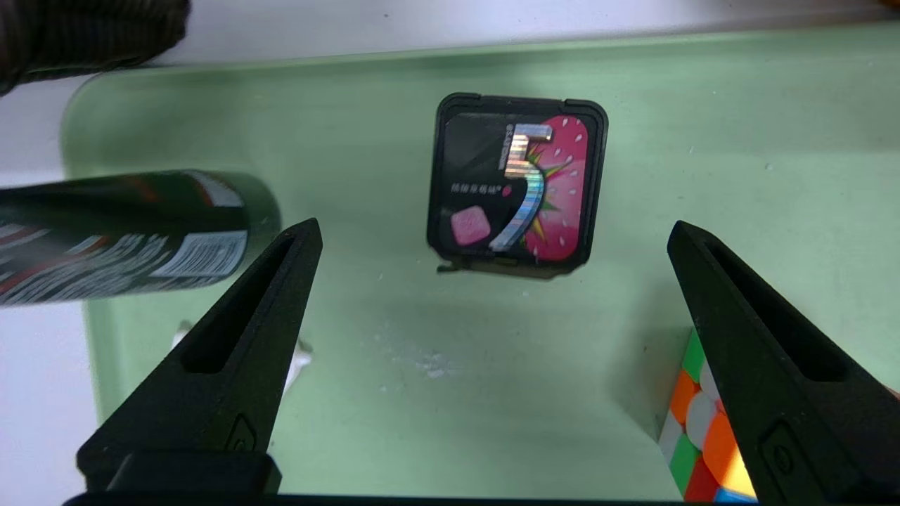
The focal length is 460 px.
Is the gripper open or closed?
The gripper is open.
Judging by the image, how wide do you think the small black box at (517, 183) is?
About 4.1 centimeters, judging by the image.
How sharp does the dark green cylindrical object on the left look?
Somewhat blurry
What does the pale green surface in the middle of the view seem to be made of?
Smooth plastic
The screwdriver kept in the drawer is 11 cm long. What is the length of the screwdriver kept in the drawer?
The screwdriver is 11 cm long.
